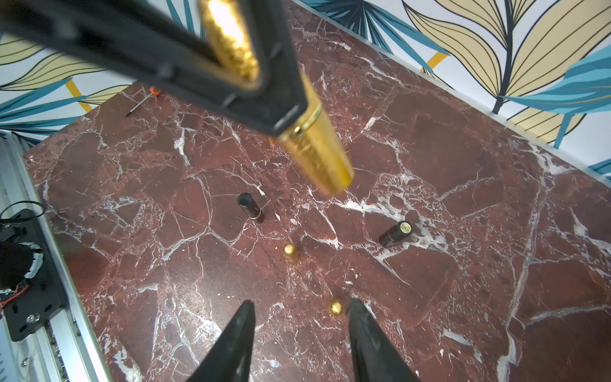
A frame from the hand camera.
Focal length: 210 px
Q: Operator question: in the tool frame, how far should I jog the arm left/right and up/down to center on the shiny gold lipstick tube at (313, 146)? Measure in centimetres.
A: Right 0.4 cm, then up 6.6 cm.
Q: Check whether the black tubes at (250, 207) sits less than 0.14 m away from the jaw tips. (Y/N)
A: N.
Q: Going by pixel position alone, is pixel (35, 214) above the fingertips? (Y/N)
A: Y.
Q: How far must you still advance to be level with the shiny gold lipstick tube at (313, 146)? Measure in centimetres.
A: 1.3 cm.
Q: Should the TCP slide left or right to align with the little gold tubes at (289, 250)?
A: Left.
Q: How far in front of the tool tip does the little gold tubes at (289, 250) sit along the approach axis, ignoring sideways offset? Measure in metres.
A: 0.144 m.
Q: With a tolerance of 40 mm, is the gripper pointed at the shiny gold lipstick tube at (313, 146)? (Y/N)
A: N.
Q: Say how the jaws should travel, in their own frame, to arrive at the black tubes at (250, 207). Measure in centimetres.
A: Left 6.9 cm, then down 6.3 cm, then forward 18.6 cm.
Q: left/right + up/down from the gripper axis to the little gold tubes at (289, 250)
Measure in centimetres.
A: Left 1.6 cm, then down 9.5 cm.
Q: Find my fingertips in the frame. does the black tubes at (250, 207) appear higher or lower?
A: Higher.
